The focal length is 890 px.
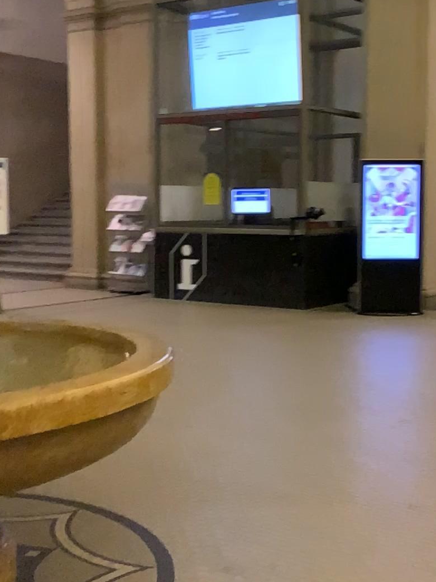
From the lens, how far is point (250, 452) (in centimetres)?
453

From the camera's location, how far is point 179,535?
347cm

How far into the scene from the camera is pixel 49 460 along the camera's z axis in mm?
2471

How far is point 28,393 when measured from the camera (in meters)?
2.35

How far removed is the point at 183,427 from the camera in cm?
498
